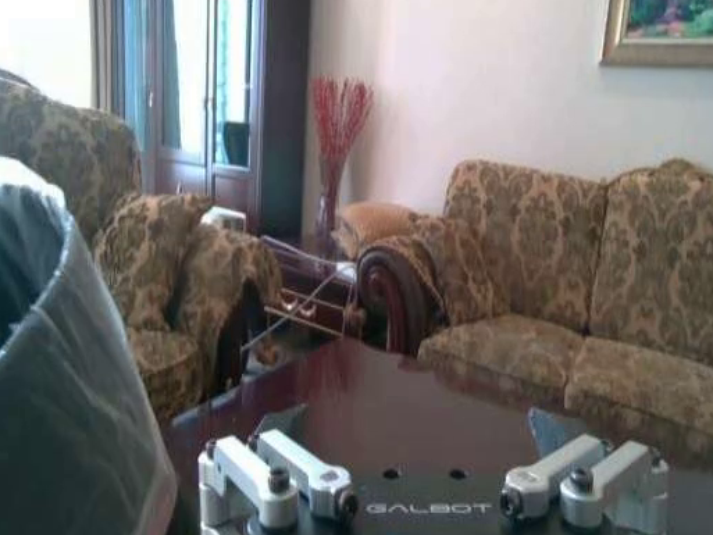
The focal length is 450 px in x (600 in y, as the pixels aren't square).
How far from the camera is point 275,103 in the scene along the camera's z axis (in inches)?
109.81

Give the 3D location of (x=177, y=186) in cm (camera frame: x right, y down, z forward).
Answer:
(-120.8, -41.0, 315.2)

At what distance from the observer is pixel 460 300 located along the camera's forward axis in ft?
5.74

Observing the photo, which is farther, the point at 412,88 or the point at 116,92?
the point at 116,92

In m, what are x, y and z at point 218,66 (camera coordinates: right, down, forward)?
(-0.858, -0.949, 2.903)

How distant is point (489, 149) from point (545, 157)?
0.29 metres

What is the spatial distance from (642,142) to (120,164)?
7.366 feet

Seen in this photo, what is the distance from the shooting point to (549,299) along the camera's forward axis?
76.09 inches

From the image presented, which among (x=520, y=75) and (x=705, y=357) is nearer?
(x=705, y=357)

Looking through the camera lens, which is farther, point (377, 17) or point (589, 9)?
point (377, 17)

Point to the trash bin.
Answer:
(25, 389)

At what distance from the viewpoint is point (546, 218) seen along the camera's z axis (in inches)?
77.47

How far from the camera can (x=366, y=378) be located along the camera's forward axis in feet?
3.75

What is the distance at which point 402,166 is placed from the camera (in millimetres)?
2687

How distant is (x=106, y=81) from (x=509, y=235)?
9.995ft

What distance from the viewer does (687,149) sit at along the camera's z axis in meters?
1.91

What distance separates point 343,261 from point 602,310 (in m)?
1.15

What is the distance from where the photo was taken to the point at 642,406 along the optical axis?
1.27 metres
